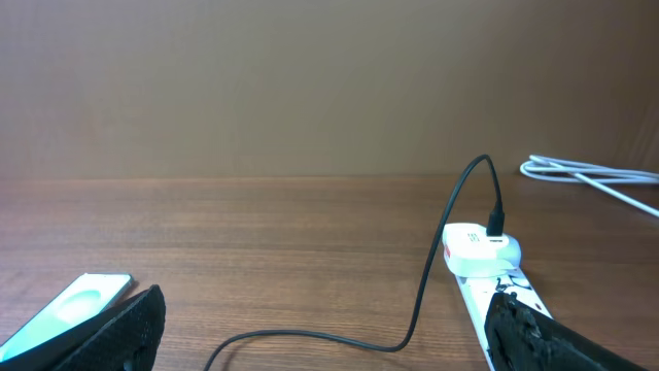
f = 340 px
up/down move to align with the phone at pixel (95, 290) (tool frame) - 7.4 inches down.
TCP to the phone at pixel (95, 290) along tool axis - 8.3 inches.
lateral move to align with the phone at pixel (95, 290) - 10.1 inches to the left.
